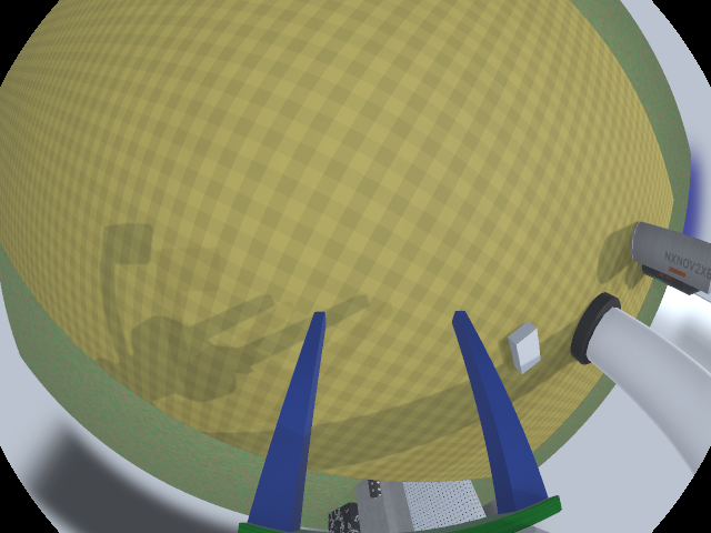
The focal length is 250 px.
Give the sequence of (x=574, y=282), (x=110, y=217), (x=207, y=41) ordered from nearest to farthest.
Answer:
(x=207, y=41), (x=110, y=217), (x=574, y=282)

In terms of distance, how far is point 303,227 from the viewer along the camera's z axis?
13.9 centimetres

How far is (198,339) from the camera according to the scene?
0.155m

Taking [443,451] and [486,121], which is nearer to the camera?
[486,121]

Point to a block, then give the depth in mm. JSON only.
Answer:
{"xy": [524, 347], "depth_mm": 169}

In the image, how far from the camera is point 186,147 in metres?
0.117

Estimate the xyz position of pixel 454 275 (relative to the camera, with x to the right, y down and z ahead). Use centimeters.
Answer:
(6.6, 0.6, 15.7)

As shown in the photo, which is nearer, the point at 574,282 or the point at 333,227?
the point at 333,227

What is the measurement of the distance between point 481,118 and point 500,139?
0.019m

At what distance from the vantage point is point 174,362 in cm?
16.0

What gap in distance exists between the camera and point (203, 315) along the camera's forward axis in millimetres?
150

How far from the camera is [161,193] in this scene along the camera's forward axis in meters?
0.123

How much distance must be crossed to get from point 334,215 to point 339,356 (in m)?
0.097

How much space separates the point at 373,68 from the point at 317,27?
0.157 ft

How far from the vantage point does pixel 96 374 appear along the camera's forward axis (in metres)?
1.165

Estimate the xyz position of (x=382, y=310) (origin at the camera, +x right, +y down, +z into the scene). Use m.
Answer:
(0.018, 0.029, 0.159)

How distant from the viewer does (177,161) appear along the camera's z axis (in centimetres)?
11.8

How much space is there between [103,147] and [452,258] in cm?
27.6
